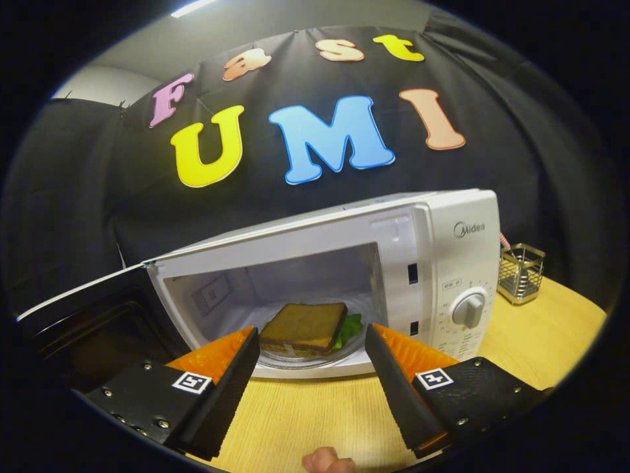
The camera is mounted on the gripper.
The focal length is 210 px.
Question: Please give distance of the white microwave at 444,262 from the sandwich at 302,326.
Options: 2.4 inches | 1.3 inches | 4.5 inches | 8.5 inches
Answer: 8.5 inches

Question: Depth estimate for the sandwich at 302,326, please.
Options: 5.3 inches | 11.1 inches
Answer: 11.1 inches

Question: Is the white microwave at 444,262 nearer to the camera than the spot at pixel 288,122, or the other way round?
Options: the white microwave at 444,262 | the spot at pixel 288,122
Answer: the white microwave at 444,262

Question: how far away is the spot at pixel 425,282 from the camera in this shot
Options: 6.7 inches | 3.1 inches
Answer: 6.7 inches

